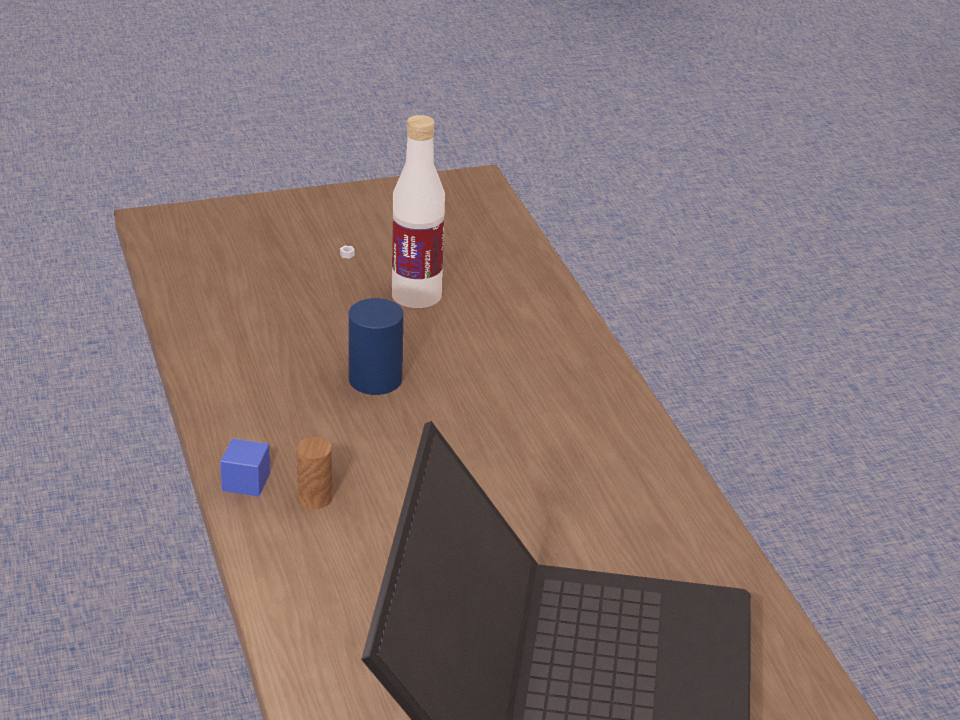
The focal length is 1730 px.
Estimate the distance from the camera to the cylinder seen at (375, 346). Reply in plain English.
Along the camera's viewing axis, the cylinder seen at (375, 346) is 1.87 m out.
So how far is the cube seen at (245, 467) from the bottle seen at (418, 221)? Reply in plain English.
The distance separating the cube seen at (245, 467) and the bottle seen at (418, 221) is roughly 0.40 m.
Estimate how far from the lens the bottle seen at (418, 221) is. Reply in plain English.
From the look of it, the bottle seen at (418, 221) is 1.99 m from the camera.
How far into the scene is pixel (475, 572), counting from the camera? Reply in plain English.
The scene depth at pixel (475, 572) is 1.55 m.
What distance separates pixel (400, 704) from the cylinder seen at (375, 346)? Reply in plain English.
The cylinder seen at (375, 346) lies at a distance from pixel (400, 704) of about 0.58 m.
